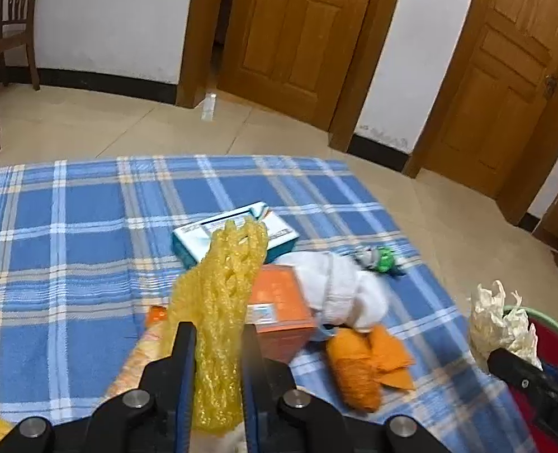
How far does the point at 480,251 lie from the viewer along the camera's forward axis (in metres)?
1.543

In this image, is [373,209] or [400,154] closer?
[373,209]

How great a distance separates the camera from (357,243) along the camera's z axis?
12.88 inches

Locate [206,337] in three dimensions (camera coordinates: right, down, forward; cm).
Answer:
(-2.5, 3.9, 11.5)

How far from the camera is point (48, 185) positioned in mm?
272

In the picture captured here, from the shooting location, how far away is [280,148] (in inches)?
66.77

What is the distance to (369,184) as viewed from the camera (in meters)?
1.676

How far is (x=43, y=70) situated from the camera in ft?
5.460

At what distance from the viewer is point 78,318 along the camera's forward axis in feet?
0.615

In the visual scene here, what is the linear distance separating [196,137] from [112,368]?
4.974ft

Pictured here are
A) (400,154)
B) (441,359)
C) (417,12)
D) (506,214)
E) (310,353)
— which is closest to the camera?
(310,353)

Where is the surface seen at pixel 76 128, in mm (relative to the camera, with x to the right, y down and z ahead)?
(-956, -495, 1404)

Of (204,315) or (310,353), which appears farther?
(310,353)

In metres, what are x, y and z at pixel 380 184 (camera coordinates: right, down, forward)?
(0.525, -0.216, 1.709)

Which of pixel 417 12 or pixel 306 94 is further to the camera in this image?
pixel 306 94

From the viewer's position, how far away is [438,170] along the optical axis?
6.822ft

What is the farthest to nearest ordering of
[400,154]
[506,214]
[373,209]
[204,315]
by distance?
1. [506,214]
2. [400,154]
3. [373,209]
4. [204,315]

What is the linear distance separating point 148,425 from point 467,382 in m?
0.264

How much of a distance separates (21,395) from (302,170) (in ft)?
1.180

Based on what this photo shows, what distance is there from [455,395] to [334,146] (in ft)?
5.774

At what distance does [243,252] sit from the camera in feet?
0.457

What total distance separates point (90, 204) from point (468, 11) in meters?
1.864

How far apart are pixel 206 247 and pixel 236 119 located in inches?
67.98
